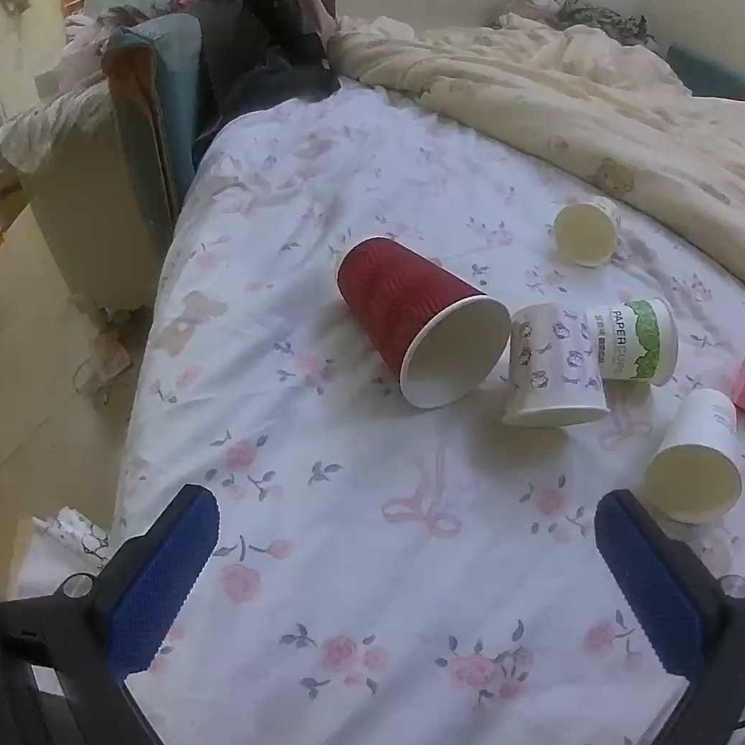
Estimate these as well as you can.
Which way should the wrist shift in the image, left or right, to go from hovering above the white paper cup at pixel 693,481 to hovering above the red cup at pixel 437,332?
[A] left
[B] right
[A] left
Printing this photo line by line beginning at the top, would the white paper cup at pixel 693,481 start printing earlier than the red cup at pixel 437,332?
[A] no
[B] yes
[A] no
Were the wrist camera rolled upside down about its lens axis, would the red cup at pixel 437,332 show up to the right or left of the white paper cup at pixel 693,481?
[A] left
[B] right
[B] right
